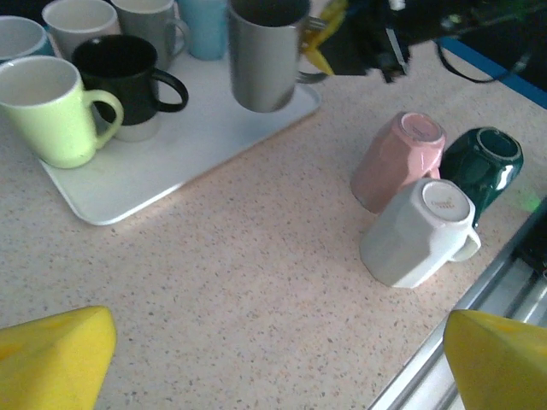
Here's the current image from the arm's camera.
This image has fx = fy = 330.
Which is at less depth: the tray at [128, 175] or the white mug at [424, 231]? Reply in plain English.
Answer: It looks like the white mug is nearer.
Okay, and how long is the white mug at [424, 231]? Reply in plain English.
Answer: close to 125 millimetres
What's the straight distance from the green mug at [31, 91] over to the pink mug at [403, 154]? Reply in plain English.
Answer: Roughly 397 millimetres in a straight line.
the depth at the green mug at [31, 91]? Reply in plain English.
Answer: About 347 millimetres.
